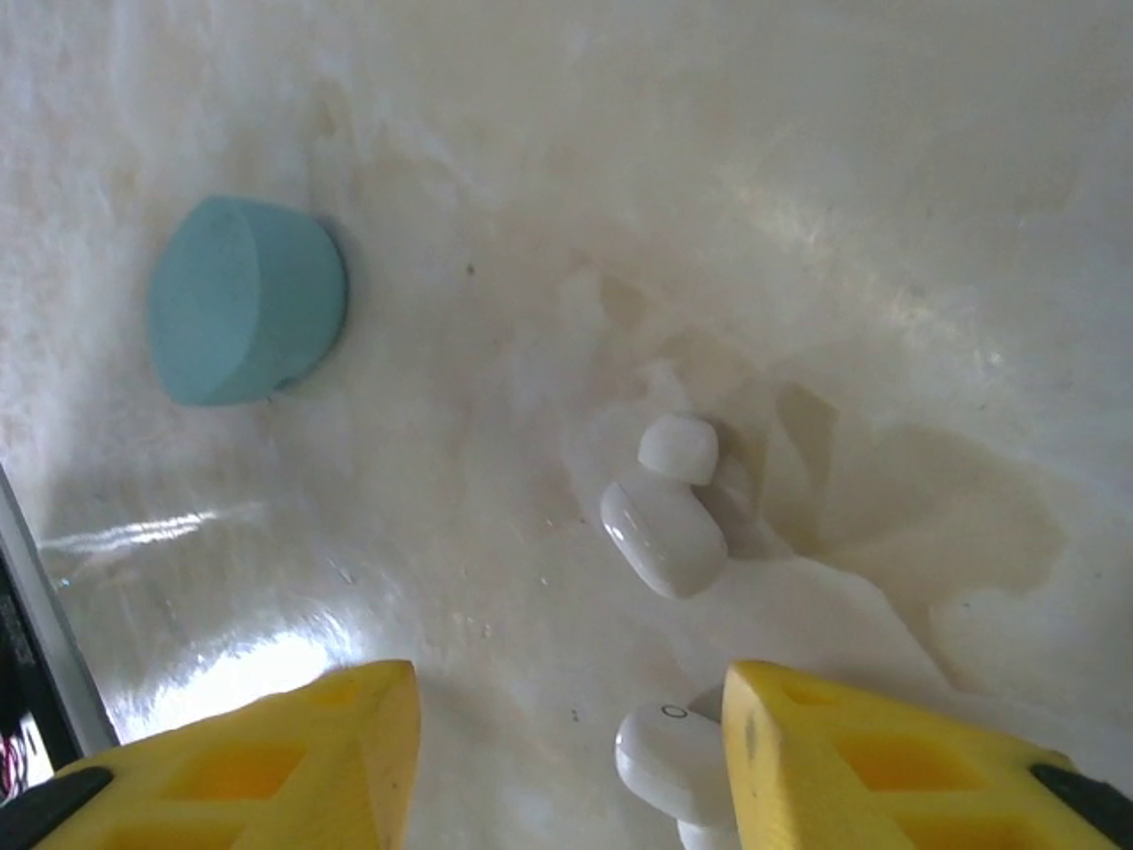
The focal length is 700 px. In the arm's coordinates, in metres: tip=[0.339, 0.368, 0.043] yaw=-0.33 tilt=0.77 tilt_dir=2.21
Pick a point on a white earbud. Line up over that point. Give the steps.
White earbud: pixel (664, 525)
Going straight down, the gripper lands at: (679, 637)
Error right in the picture ~ 0.005 m (as if seen from straight overhead; perspective puts the point's pixel left of the landing spot)
Error up in the picture ~ 0.022 m
Picture right, in the arm's axes = (cos(yaw), sin(yaw)) = (cos(-0.33), sin(-0.33)) = (0.946, -0.324)
Picture up, in the arm's axes = (-sin(yaw), cos(yaw)) = (0.324, 0.946)
Move = error right * picture right + error up * picture up = 0.005 * (0.946, -0.324) + 0.022 * (0.324, 0.946) = (0.012, 0.019) m
Target = tip + move = (0.339, 0.368) + (0.012, 0.019) = (0.351, 0.387) m
Length of the move = sqrt(0.012**2 + 0.019**2) = 0.022 m
Lined up already (within 0.02 m)? 0.022 >= 0.02, so no
